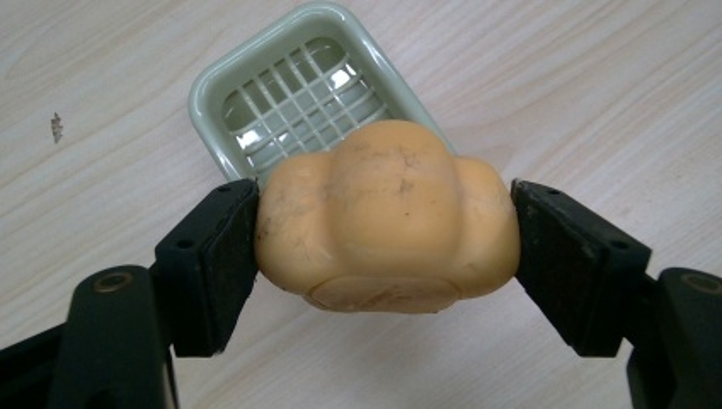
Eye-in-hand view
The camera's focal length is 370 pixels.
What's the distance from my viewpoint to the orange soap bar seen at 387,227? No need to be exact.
about 0.07m
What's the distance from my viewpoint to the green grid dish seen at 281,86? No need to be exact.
about 0.17m
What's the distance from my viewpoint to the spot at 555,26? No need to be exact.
about 0.19m
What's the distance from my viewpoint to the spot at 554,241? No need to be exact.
about 0.08m
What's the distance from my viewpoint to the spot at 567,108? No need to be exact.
about 0.19m
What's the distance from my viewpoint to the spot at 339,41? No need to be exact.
about 0.17m
